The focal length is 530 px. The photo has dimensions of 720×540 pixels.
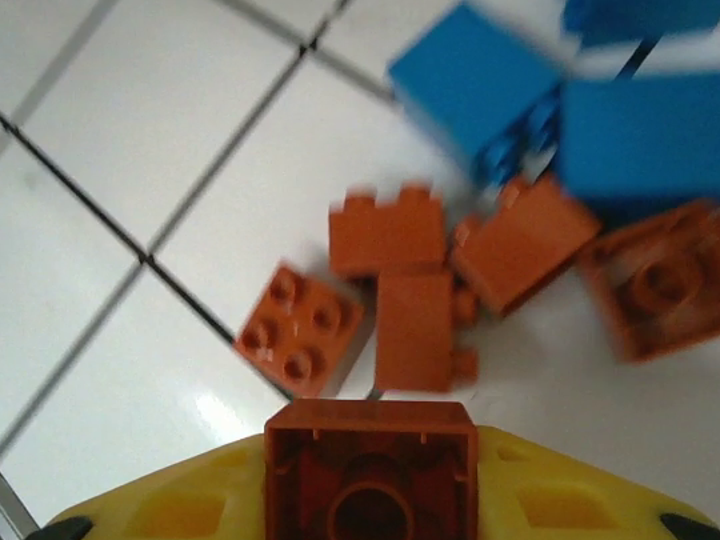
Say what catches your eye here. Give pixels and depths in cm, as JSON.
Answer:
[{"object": "orange brick", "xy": [371, 495], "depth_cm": 8.2}]

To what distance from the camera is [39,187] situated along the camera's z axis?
0.219 meters

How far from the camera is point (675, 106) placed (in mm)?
127

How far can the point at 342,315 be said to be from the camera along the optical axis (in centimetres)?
15.4

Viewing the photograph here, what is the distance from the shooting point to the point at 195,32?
212 mm

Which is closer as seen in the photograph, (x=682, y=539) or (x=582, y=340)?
(x=682, y=539)

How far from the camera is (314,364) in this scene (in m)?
0.152

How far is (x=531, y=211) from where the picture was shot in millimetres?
132

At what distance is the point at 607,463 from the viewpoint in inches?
5.66

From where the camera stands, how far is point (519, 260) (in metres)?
0.130

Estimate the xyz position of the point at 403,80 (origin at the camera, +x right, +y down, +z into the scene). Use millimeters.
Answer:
(12, -54, 148)

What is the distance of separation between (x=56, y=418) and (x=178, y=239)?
8.1cm

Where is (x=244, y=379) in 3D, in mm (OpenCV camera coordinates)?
(-39, 37, 177)

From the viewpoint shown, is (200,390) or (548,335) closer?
(548,335)

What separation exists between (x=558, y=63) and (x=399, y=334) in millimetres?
104

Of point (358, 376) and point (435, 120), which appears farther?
point (358, 376)

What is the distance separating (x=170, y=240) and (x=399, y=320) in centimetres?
10.3

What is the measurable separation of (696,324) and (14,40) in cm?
29.2
